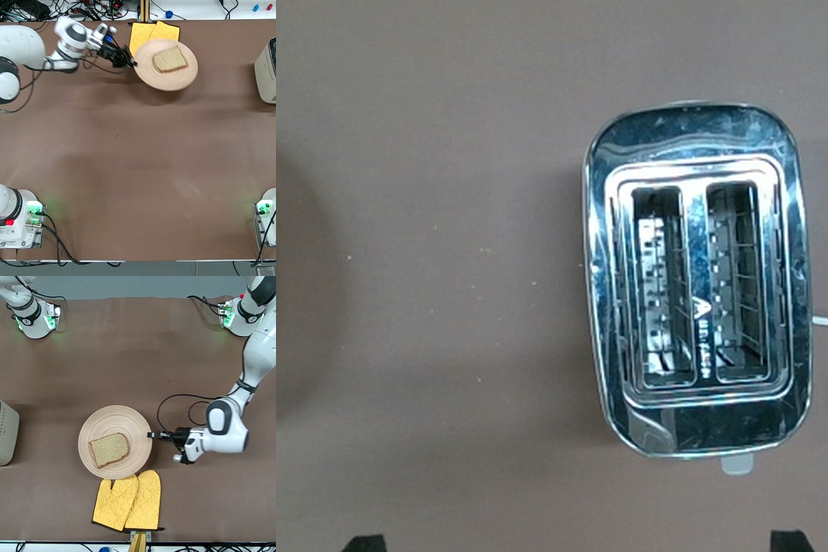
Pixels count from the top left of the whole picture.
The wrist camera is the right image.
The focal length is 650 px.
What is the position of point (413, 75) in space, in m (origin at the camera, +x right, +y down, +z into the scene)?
(-0.129, -0.190, 0.644)

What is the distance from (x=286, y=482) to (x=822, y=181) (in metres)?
0.606

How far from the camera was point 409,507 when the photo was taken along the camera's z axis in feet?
2.153

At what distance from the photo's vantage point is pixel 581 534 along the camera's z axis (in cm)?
63.9

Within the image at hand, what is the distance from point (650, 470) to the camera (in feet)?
2.065

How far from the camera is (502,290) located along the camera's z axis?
0.640 meters

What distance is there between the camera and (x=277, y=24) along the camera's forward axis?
657 millimetres

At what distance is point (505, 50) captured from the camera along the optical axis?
2.077ft

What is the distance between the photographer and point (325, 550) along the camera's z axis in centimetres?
66.7

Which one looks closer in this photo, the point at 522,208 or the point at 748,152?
the point at 748,152

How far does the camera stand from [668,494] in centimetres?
62.8

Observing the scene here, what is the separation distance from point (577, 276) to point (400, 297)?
17.4 cm

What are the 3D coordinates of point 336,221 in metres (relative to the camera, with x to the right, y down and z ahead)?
(-0.206, -0.052, 0.655)

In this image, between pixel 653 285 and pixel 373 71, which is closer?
pixel 653 285

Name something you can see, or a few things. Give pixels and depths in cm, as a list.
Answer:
- toaster [698, 278]: 44.0 cm

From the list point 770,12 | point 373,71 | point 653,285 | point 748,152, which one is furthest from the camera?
point 373,71

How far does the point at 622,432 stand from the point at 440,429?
0.258 m

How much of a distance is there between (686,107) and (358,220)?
354 millimetres
